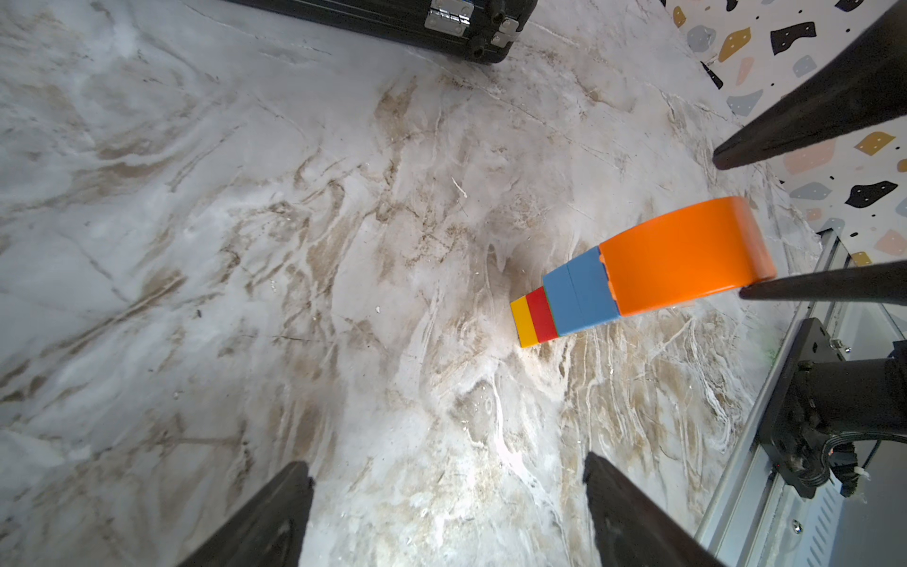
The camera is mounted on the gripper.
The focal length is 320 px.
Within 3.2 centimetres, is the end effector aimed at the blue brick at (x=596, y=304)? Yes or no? No
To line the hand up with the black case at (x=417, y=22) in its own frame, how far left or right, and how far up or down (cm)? Left by 2 centimetres and up by 15 centimetres
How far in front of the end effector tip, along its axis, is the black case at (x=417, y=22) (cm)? 24 centimetres
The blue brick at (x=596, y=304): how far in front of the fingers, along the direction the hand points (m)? 0.07 metres
